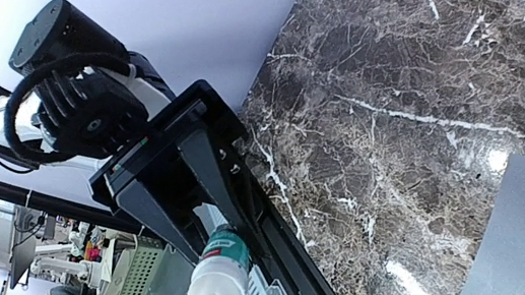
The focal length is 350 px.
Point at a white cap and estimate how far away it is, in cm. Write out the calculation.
Position in the image: (220, 283)
Endpoints: (189, 287), (245, 293)
Apparent size = sqrt((245 - 189)**2 + (293 - 287)**2) = 56 px
Real size ~ 2.1 cm
Depth = focal length * real size / apparent size = 350 * 2.1 / 56 = 13.1 cm
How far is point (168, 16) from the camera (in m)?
0.60
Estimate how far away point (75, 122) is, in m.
0.13
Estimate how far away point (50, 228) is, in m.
0.90
